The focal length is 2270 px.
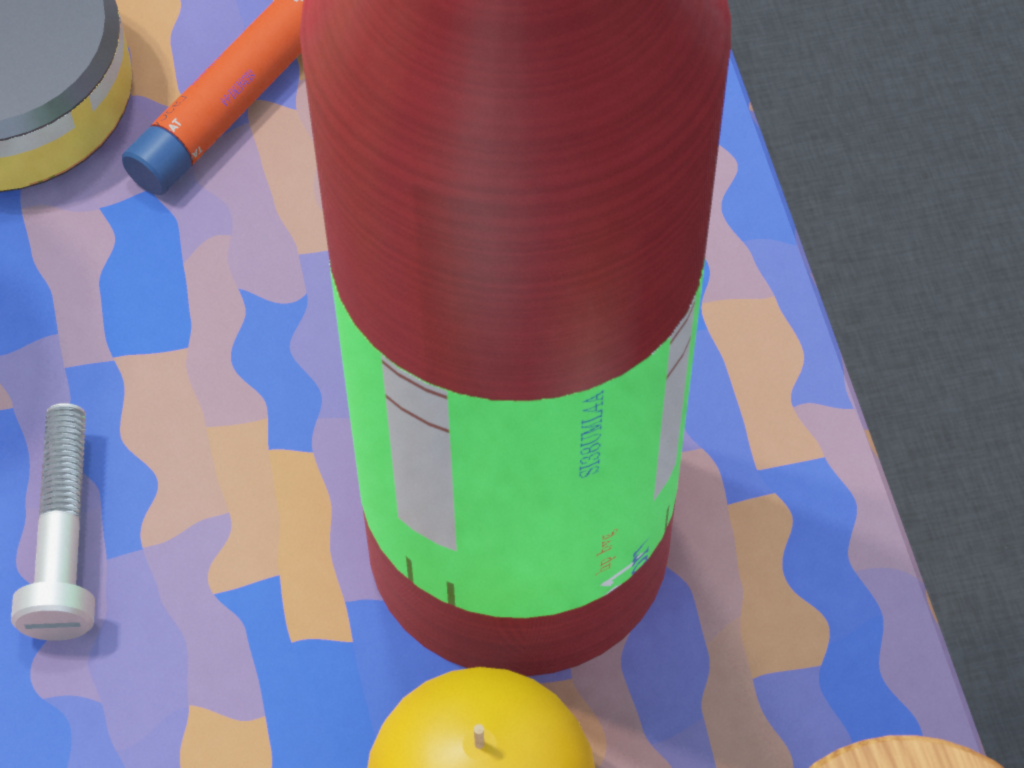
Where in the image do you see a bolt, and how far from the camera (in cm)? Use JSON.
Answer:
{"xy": [58, 537], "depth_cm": 64.5}

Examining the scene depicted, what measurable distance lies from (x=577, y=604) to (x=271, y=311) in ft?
0.51

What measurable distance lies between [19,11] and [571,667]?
27.4 cm

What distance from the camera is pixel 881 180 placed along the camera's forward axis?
1.72 meters

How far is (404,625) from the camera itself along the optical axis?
64.5cm

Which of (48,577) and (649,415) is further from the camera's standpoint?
(48,577)

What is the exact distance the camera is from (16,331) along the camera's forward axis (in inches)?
27.55

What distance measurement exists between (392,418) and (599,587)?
0.10m

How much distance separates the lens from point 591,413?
51.8 centimetres

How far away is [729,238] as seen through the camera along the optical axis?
71.6 cm

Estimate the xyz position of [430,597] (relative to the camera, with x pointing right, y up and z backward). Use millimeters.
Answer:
(-22, -58, -612)

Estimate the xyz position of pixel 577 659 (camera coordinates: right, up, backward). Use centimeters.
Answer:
(1.8, -7.7, -63.8)

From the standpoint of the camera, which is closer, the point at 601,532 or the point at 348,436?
the point at 601,532

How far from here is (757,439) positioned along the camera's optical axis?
679 mm

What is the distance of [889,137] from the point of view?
1.74 m

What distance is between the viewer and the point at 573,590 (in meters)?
0.60

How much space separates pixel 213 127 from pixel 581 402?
0.25 m

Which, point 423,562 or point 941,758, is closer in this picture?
point 941,758
